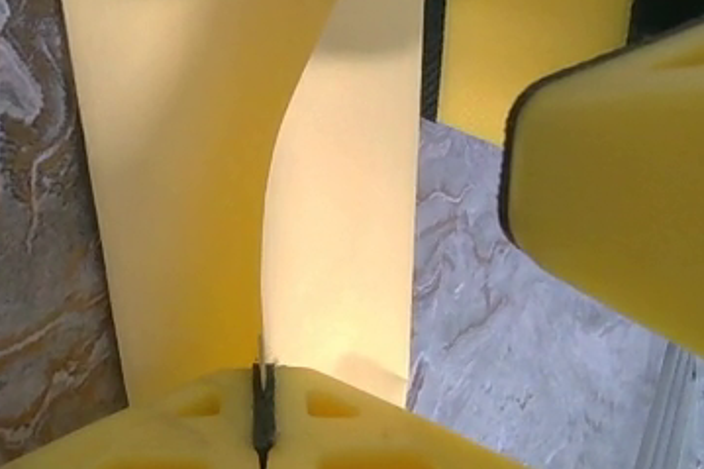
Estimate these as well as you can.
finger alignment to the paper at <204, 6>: Left by 8 mm; up by 42 mm.
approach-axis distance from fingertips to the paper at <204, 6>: 28 mm.
